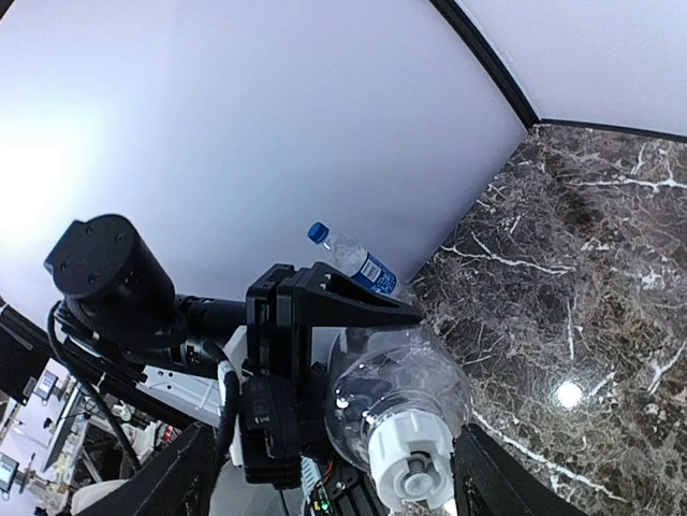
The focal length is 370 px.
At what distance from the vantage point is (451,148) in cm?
69.3

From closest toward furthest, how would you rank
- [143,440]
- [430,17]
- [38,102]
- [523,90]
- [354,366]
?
[354,366], [38,102], [430,17], [523,90], [143,440]

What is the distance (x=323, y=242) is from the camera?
573 millimetres

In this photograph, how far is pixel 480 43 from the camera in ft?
2.010

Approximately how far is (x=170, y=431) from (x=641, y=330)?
1022 millimetres

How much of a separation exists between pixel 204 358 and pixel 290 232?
1.485 ft

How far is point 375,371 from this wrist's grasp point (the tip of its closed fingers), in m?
0.066

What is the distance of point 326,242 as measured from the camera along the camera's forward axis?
572 mm

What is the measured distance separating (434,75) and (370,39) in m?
0.145

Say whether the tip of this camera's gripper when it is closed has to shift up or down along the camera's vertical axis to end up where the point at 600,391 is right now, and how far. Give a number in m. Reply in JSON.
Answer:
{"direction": "down", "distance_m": 0.097}

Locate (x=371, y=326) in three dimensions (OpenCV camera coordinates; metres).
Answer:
(0.022, 0.038, 0.206)

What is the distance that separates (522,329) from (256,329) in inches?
15.65

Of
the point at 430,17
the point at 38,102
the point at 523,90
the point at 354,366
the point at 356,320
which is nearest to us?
the point at 354,366

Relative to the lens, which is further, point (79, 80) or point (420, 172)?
point (420, 172)

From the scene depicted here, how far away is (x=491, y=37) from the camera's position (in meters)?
0.595

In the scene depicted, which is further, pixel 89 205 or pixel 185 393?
pixel 89 205

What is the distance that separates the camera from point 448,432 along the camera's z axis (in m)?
0.118

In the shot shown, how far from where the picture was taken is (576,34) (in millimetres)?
420

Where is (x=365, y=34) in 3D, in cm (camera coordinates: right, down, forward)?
(5.7, -40.2, 57.7)

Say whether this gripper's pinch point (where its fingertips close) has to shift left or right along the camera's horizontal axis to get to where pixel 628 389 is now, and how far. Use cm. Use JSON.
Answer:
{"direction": "right", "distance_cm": 31.9}

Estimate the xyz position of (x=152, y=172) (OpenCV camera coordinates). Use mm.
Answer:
(-300, -143, 549)

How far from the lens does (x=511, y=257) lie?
0.539 meters

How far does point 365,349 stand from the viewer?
179mm

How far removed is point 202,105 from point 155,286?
45.3 cm

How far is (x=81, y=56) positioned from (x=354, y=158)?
20.43 inches

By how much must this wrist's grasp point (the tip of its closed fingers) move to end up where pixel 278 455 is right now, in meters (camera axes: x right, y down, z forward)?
(-0.022, 0.025, 0.035)
